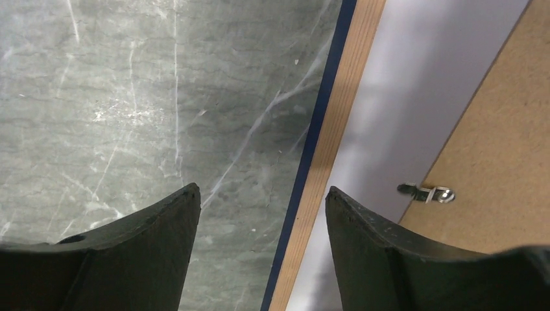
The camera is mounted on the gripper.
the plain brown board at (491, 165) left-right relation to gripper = right
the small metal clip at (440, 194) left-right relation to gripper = right
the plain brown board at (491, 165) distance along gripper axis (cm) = 5.1
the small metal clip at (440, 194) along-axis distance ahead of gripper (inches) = 1.5
